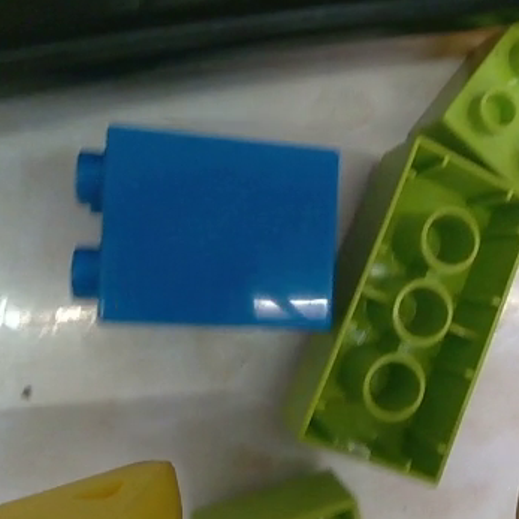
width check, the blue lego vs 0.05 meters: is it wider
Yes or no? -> no
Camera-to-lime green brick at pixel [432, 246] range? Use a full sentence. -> The scene depth at the lime green brick at pixel [432, 246] is 0.128 meters.
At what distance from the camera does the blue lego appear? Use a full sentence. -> The blue lego appears at a camera distance of 0.097 meters.
